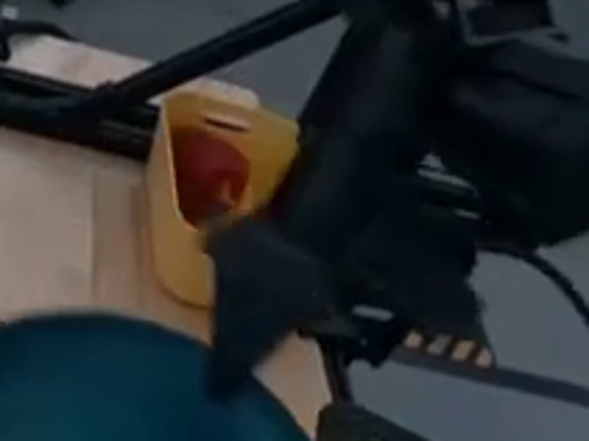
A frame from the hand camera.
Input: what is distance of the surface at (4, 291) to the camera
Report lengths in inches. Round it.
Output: From where the picture was taken, the surface at (4, 291) is about 26in away.
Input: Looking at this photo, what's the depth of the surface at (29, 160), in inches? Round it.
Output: The surface at (29, 160) lies at roughly 31in from the camera.
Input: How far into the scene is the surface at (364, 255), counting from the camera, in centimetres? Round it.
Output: Relative to the camera, the surface at (364, 255) sits at a depth of 45cm.
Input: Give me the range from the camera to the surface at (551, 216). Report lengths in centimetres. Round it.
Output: The surface at (551, 216) has a depth from the camera of 41cm.
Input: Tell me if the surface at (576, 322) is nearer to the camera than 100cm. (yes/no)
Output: no
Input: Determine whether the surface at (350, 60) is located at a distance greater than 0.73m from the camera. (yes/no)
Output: no
